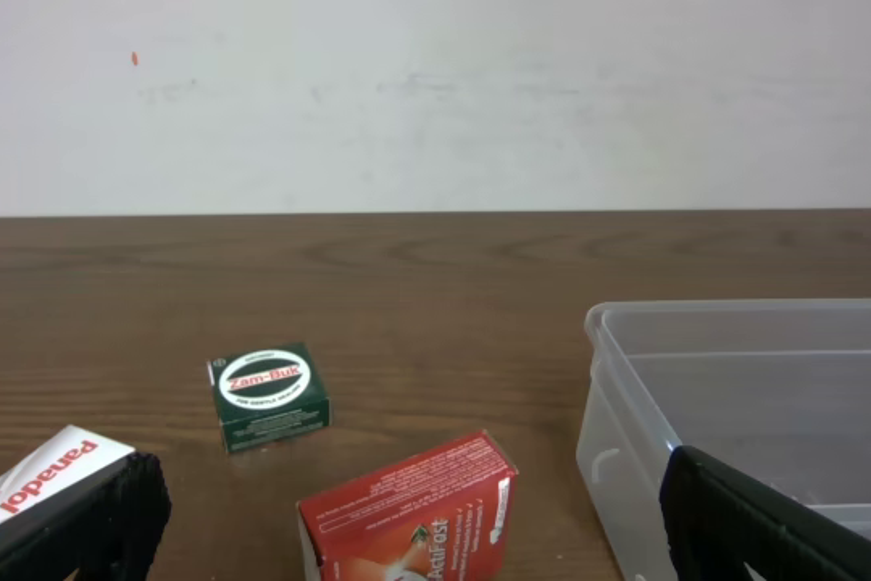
Query: Does a forward translation of 40cm leave the gripper's fingertips short of the point level with the container at x=770, y=381? Return a boolean.
Result: False
Query: moving the gripper right: does that increase its distance from the container at x=770, y=381? Return a boolean.
Result: False
Query: Where the container at x=770, y=381 is the reference, is the red box at x=407, y=525 right or left of it in the photo?
Result: left
